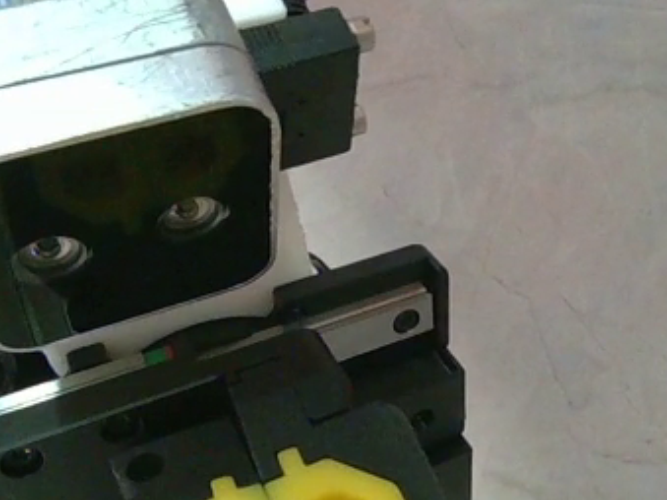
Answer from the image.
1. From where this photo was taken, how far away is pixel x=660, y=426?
11.9 in
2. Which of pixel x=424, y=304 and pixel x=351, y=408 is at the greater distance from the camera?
pixel x=424, y=304
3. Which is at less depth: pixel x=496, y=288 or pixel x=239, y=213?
pixel x=239, y=213
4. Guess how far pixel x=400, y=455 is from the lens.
4.8 in
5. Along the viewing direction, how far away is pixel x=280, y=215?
5.3 in
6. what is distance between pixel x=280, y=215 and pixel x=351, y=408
1.4 in
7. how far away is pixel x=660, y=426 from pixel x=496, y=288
4.3 in
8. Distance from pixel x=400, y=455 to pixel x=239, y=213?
1.8 in
